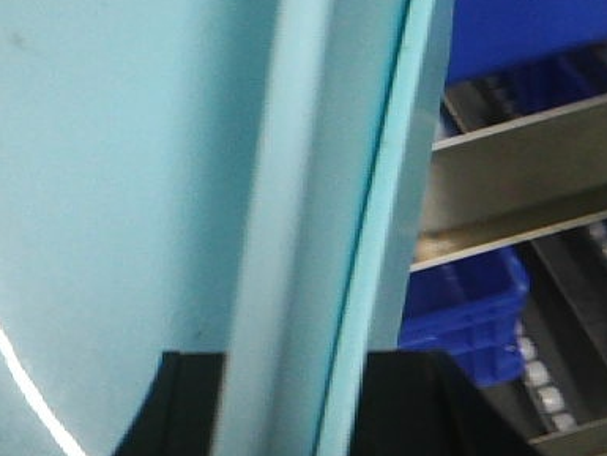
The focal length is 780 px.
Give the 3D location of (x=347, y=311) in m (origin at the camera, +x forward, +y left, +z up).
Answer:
(0.104, -0.006, -0.011)

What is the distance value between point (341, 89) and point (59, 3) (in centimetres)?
12.5

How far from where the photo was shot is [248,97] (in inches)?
7.31

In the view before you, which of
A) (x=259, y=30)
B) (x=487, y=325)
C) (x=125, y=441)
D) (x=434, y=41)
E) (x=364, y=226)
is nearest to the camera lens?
(x=125, y=441)

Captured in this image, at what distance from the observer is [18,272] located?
0.210 m

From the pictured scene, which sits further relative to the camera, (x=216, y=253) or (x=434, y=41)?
(x=216, y=253)

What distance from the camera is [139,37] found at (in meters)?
0.193

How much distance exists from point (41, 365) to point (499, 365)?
2.354 feet

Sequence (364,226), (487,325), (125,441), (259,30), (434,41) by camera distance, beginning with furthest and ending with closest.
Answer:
(487,325) → (259,30) → (434,41) → (364,226) → (125,441)

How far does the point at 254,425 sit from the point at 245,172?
0.340ft

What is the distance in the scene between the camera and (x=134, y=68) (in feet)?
0.640

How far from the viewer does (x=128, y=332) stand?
0.203 m

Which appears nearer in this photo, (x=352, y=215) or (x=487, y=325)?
(x=352, y=215)

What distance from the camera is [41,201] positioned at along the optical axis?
20.6 centimetres

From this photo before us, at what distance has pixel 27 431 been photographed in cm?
21.0

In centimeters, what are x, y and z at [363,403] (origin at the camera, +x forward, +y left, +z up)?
(9.7, -0.7, -2.1)

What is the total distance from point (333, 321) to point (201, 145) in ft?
0.332

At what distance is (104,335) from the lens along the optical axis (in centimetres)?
20.4

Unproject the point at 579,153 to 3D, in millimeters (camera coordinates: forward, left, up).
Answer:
(431, -153, 41)

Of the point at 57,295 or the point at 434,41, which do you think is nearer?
the point at 434,41

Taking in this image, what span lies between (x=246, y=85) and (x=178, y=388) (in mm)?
103

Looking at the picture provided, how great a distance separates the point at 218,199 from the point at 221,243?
0.011 metres

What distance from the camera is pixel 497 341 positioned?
2.741ft
